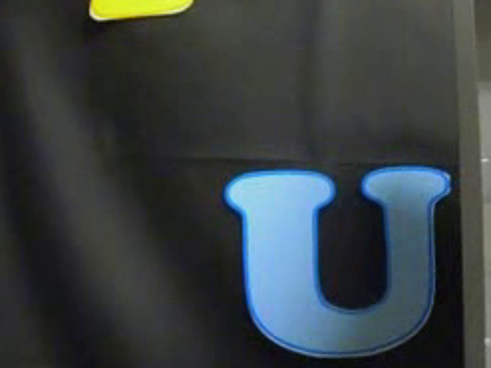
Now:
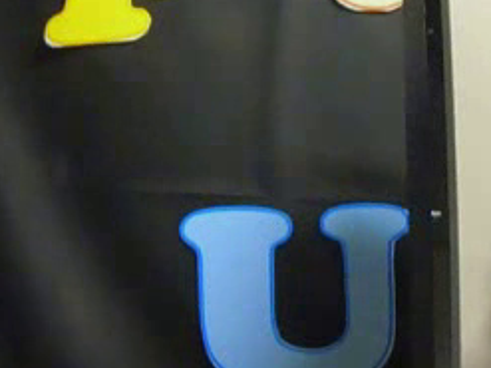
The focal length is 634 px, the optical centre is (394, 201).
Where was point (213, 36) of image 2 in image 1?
[256, 9]
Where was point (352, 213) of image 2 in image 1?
[393, 177]
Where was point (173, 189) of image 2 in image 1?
[219, 155]
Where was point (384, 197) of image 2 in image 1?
[425, 161]
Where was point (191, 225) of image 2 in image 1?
[236, 190]
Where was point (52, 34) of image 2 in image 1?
[97, 9]
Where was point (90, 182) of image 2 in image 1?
[137, 149]
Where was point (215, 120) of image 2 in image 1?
[260, 88]
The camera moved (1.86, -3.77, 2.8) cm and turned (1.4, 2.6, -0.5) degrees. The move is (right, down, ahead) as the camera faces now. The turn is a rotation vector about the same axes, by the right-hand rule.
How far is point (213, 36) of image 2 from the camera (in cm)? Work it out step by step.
Same point in image 1: (256, 9)
Lens distortion: too large to triangulate
Estimated depth ≈ 89.3 cm
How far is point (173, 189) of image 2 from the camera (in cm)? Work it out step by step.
Same point in image 1: (219, 155)
Lens distortion: too large to triangulate
Estimated depth ≈ 85.9 cm
